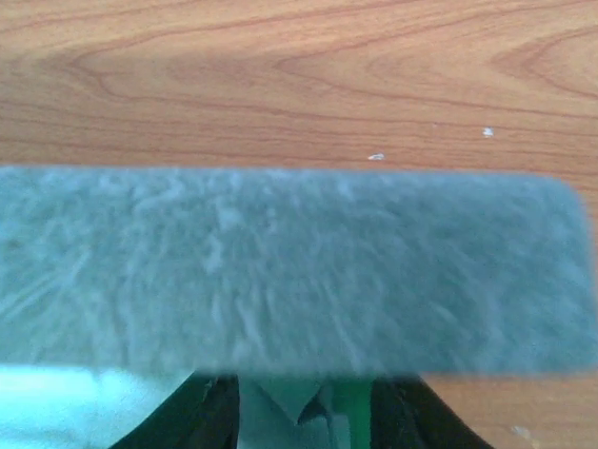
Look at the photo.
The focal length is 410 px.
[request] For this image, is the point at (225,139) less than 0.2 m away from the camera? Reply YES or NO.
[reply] YES
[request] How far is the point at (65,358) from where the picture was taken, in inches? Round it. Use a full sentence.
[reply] The depth of the point at (65,358) is 4 in.
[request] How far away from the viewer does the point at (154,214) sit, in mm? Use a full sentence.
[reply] The point at (154,214) lies at roughly 119 mm from the camera.
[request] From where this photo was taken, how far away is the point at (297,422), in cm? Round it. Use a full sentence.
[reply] The distance from the camera to the point at (297,422) is 10 cm.
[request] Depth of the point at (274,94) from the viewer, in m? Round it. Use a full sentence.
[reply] In this image, the depth of the point at (274,94) is roughly 0.13 m.
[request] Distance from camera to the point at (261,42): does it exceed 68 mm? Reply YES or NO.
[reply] YES
